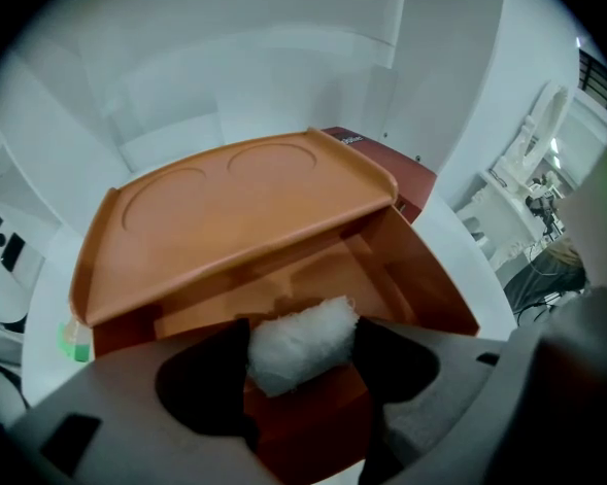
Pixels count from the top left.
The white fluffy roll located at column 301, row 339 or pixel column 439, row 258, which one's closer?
the white fluffy roll located at column 301, row 339
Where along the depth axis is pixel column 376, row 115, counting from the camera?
314 millimeters
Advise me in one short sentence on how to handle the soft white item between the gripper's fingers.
Grip it lightly so it doesn't get squashed or torn.
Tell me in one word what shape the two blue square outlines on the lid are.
Circular
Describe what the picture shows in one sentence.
A gripper with black fingers holds a fluffy white item over an open orange-brown container with its lid tilted up, on a white surface.
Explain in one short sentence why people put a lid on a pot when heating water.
A lid traps heat, so the water boils faster.
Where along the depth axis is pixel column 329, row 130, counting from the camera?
302 millimeters
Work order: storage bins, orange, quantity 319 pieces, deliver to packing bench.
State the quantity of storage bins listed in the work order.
319 pieces
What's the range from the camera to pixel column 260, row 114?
275 millimeters
